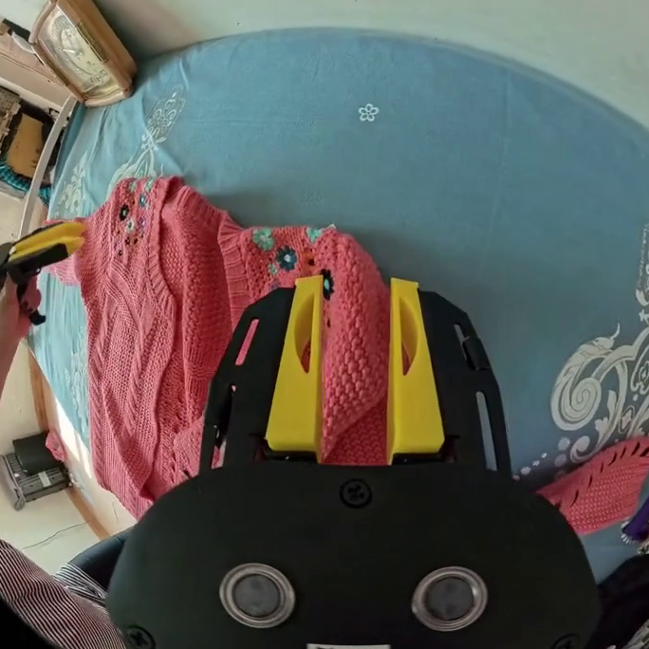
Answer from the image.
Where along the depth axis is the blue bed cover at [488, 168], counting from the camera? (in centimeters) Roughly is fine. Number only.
17
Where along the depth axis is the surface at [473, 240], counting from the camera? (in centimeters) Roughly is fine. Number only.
19
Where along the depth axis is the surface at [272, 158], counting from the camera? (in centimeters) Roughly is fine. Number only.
23
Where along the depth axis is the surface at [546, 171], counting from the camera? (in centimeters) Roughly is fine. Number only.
15
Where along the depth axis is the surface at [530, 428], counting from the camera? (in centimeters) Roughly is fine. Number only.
19
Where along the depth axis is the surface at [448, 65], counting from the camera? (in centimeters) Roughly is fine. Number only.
16
